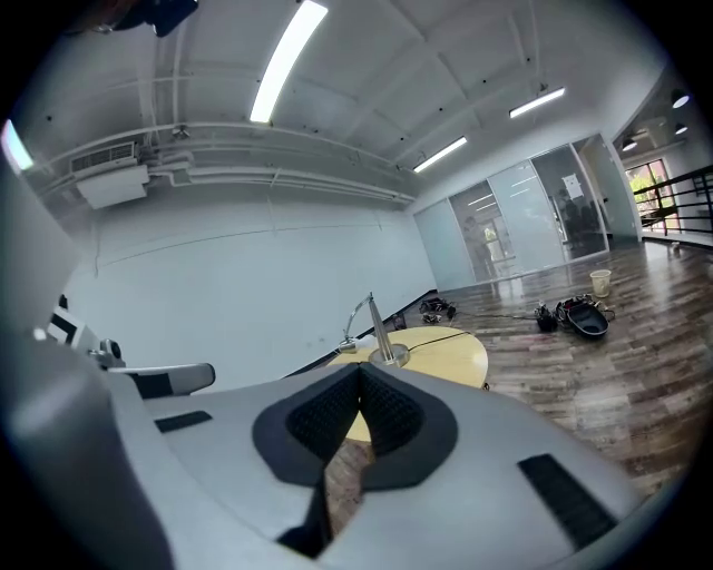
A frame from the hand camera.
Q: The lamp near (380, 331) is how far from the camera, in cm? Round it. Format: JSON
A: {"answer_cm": 57}
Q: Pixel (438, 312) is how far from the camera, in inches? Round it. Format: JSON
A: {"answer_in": 115}
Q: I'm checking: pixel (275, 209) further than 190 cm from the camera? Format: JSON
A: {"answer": true}
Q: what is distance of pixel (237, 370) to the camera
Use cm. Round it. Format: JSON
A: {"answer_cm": 174}
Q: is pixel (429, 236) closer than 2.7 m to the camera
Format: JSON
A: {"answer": false}
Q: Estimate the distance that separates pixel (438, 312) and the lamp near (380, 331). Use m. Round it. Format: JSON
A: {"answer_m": 2.75}
